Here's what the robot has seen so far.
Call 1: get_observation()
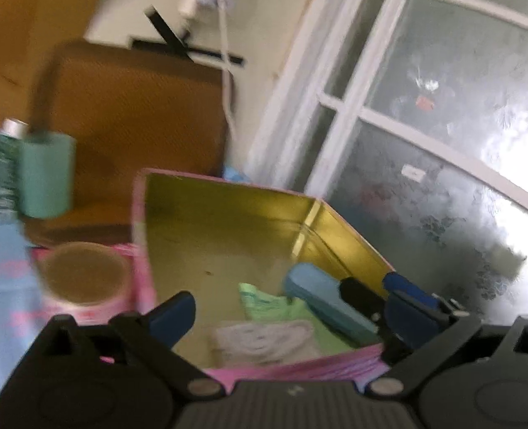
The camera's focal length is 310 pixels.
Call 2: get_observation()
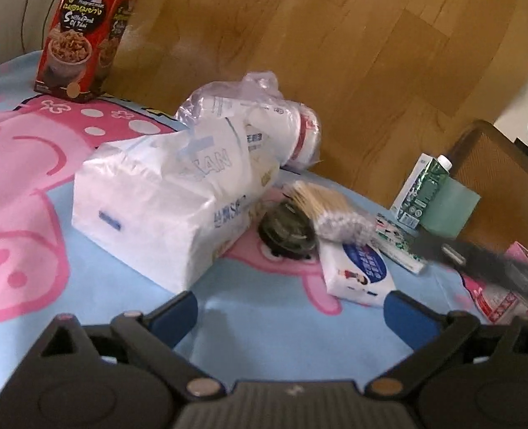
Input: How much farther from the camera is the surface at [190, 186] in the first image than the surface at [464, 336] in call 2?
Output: 13.6 inches
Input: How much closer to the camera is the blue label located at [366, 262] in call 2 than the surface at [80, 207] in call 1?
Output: 5.3 inches
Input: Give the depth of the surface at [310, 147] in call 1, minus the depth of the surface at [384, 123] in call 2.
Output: 6.4 inches
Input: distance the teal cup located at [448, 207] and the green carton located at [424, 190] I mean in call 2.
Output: 2.1 inches
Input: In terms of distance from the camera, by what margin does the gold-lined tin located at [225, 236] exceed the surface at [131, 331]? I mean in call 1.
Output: 13.7 inches
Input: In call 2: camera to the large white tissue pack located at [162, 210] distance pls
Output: 5.3 inches
